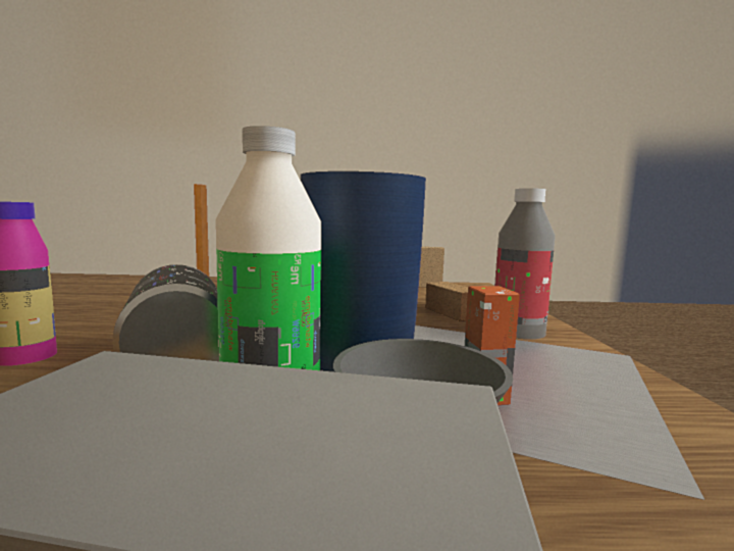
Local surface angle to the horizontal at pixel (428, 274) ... 90 deg
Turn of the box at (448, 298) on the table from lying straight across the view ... 65 deg
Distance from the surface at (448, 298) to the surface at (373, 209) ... 26.2 centimeters
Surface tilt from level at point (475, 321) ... 90 deg
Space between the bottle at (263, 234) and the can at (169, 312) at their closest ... 1.6 centimeters
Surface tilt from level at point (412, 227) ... 89 deg
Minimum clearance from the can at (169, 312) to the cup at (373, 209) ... 5.3 centimeters
